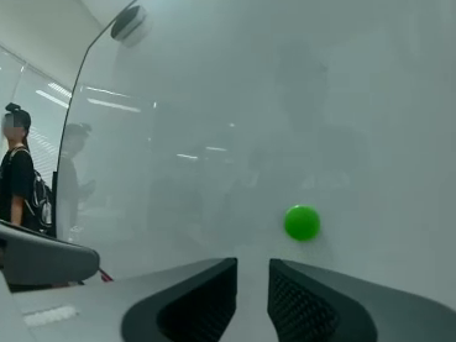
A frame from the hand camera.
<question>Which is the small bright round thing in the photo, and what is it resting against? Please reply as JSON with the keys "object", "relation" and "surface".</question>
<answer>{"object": "green round magnet", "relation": "on", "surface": "whiteboard"}</answer>
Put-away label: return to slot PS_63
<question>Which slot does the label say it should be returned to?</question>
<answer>PS_63</answer>
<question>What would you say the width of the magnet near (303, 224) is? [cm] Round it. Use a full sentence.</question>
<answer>The magnet near (303, 224) measures 3 centimetres across.</answer>
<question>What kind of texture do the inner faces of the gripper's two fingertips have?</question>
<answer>They are covered in a fine, dark, grid-like textured pattern.</answer>
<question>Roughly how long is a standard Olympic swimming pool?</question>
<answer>An Olympic swimming pool is 50 metres long.</answer>
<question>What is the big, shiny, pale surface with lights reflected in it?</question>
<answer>It looks like a whiteboard.</answer>
